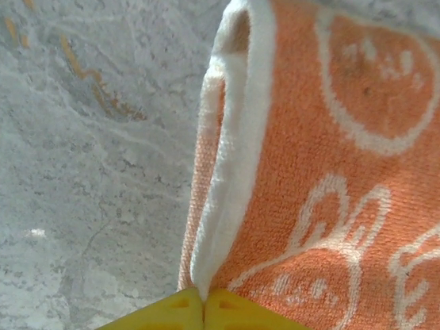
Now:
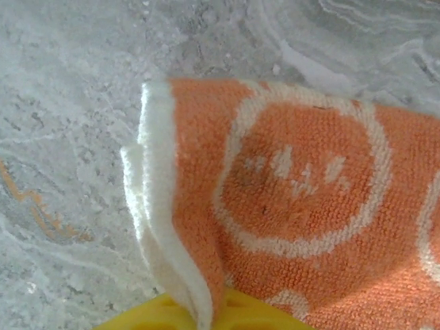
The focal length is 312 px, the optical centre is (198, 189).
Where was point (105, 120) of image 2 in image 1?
[160, 7]
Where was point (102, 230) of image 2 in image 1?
[154, 110]
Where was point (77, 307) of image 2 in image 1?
[130, 178]
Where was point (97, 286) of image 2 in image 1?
[148, 161]
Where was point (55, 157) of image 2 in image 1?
[115, 39]
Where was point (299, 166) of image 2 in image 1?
moved
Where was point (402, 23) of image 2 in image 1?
out of view
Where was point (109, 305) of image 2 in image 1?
[158, 177]
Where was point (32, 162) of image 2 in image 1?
[94, 42]
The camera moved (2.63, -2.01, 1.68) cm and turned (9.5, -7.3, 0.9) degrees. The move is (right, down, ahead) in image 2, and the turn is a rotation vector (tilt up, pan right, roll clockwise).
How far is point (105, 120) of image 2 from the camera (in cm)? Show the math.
In image 1: (160, 7)
Lens distortion: small
With the camera's turn undone = (160, 7) rotated by (-9.5, 7.3, -0.9) degrees = (199, 72)
Parallax in x = 199 − 105 = 94 px
Pixels from centre = 199 − 198 = 1 px
Depth = (focal length × move right − pixels from centre × move ahead) ÷ parallax = (312 × 2.63 − 1 × 1.68) ÷ 94 = (820.56 − 1.68) ÷ 94 = 818.88 ÷ 94 = 8.7 cm
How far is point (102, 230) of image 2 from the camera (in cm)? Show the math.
In image 1: (154, 110)
Lens distortion: small
With the camera's turn undone = (154, 110) rotated by (-9.5, 7.3, -0.9) degrees = (194, 164)
Parallax in x = 194 − 102 = 92 px
Pixels from centre = 194 − 198 = -4 px
Depth = (focal length × move right − pixels from centre × move ahead) ÷ parallax = (312 × 2.63 − (-4) × 1.68) ÷ 92 = (820.56 − (-6.72)) ÷ 92 = 827.28 ÷ 92 = 9.0 cm
